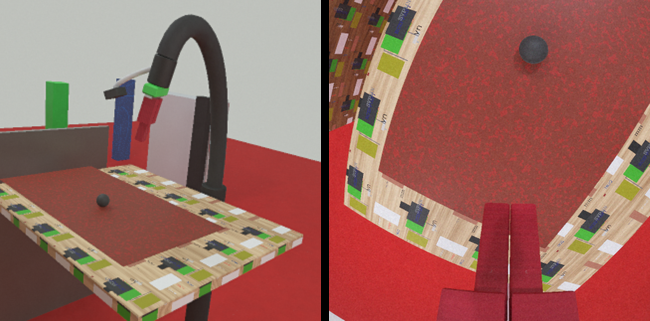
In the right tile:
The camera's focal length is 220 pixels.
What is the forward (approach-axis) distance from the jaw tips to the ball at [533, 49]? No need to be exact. around 21 cm
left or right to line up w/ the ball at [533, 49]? right
